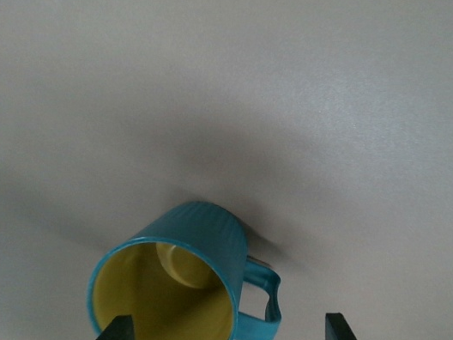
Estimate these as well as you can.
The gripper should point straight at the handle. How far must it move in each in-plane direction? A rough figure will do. right by 1 centimetre, down by 2 centimetres
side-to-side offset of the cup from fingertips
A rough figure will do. left by 5 centimetres
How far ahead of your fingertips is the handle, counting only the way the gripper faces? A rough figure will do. 3 centimetres
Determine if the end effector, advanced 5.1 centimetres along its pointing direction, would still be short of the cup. yes
